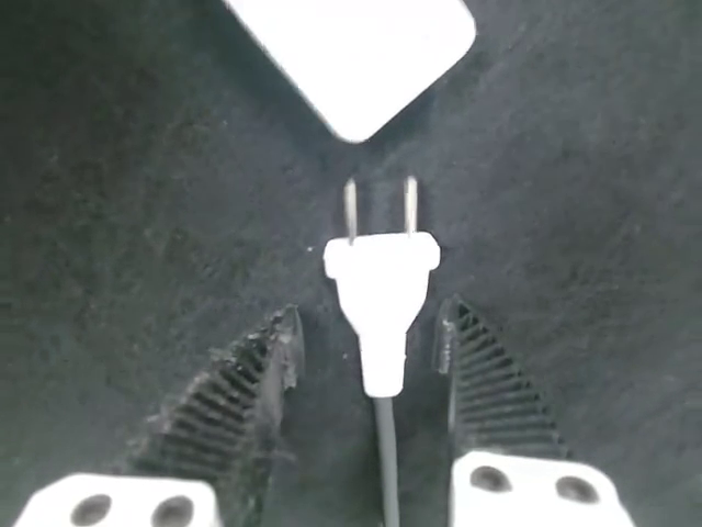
* **the white outlet socket located at <354, 49> z distance from camera:** 0.090m.
* **line length the white two-prong plug located at <380, 293> to the white outlet socket located at <354, 49>:** 0.050m.
* **the spot at <575, 394> range from camera:** 0.137m.
* **estimated depth of the white two-prong plug located at <380, 293>:** 0.111m.
* **the spot at <638, 468> vs the spot at <252, 425> depth delta:** 0.057m.
* **depth at the spot at <146, 254>:** 0.114m.
* **distance between the spot at <638, 468> and the spot at <575, 394>:** 0.035m.
* **the spot at <78, 75> to the spot at <252, 425> dist:** 0.079m.
